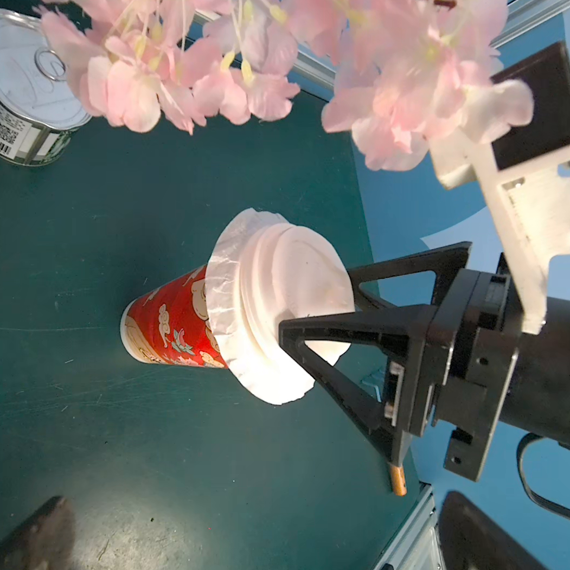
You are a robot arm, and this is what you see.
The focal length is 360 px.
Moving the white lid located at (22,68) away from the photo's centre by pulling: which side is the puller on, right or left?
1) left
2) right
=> 1
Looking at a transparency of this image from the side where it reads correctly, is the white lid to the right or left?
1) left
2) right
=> 1
